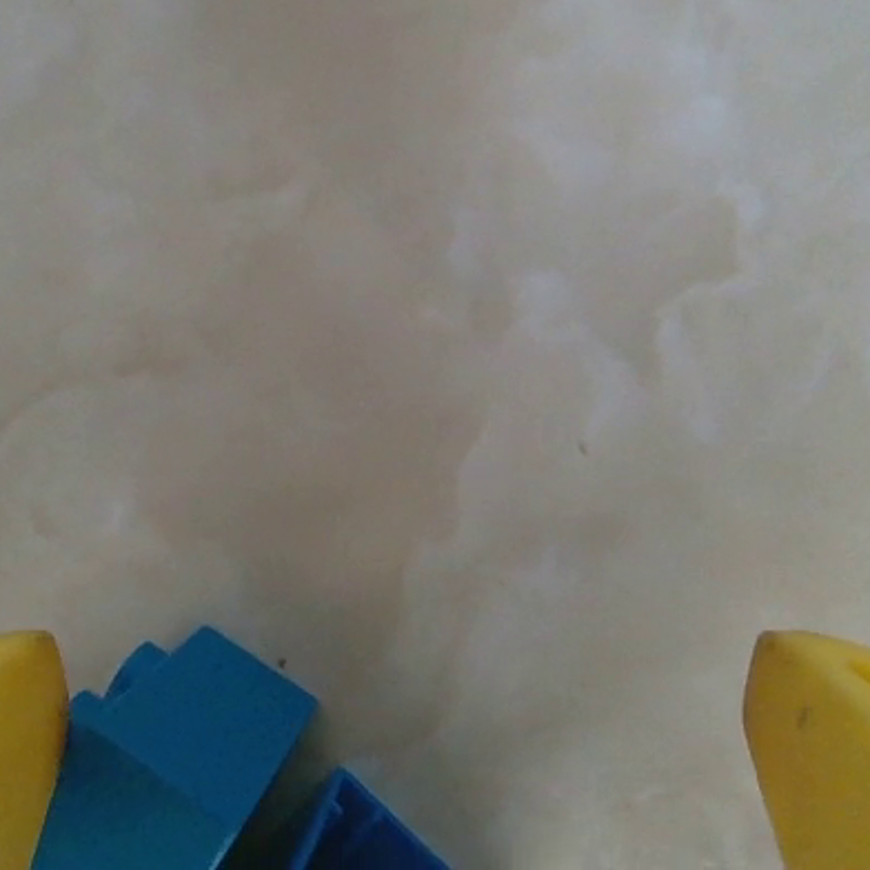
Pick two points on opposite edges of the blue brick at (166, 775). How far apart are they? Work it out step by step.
Physical size ≈ 2.3 cm
Edges: (71, 715), (243, 825)
Size in the image = √((243 - 71)² + (825 - 715)²) = 204 px
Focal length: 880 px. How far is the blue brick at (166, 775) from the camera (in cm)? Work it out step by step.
Depth = focal length · physical size / size in the image = 880 · 2.3 / 204 = 9.9 cm
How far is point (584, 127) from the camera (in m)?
0.112
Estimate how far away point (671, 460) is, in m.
0.111
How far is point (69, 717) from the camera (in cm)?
9.6
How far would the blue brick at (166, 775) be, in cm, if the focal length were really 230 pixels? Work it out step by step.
Depth = focal length · physical size / size in the image = 230 · 2.3 / 204 = 2.6 cm
